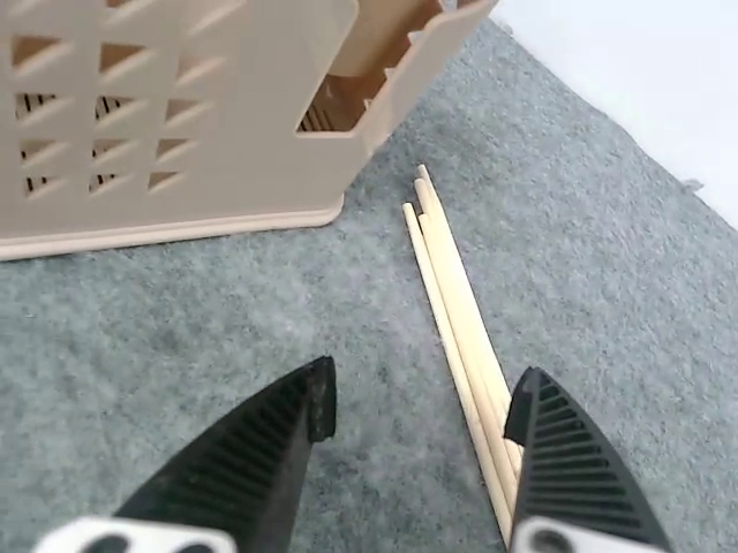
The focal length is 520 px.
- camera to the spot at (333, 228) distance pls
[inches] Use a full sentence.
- Seen from the camera, the spot at (333, 228) lies at a depth of 8.5 inches.
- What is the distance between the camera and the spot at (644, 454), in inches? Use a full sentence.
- Seen from the camera, the spot at (644, 454) lies at a depth of 9.1 inches.
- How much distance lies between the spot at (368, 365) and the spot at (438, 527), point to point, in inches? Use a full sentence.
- The estimated distance from the spot at (438, 527) to the spot at (368, 365) is 2.4 inches.
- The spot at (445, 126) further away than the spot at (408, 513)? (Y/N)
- Y
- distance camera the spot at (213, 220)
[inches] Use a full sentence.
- The z-distance from the camera to the spot at (213, 220) is 7.7 inches.
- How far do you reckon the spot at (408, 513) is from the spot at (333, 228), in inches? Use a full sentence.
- Between the spot at (408, 513) and the spot at (333, 228), the distance is 4.4 inches.
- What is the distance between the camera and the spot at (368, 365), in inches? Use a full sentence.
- In camera coordinates, the spot at (368, 365) has a depth of 7.7 inches.
